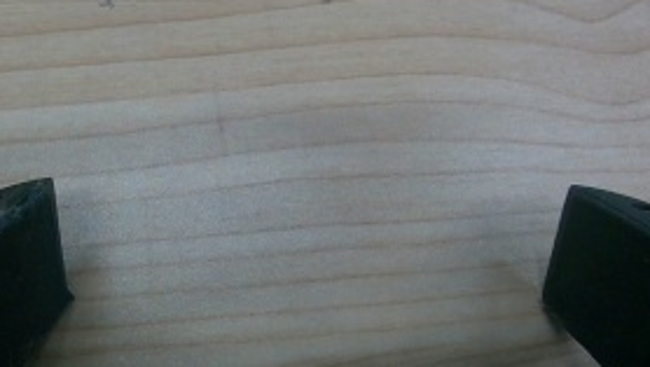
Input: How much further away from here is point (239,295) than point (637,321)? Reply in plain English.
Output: Estimated 2.4 cm.
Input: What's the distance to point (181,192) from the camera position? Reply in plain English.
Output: The depth is 10.4 cm.
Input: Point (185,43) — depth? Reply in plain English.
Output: The camera is 12.0 cm from point (185,43).
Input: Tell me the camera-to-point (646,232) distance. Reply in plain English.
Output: Roughly 7.1 cm from the viewpoint.
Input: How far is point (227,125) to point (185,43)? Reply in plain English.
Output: ~2.6 cm
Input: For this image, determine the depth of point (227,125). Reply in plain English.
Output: It's roughly 11.2 cm from the lens.
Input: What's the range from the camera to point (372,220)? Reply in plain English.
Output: The camera is 10.7 cm from point (372,220).
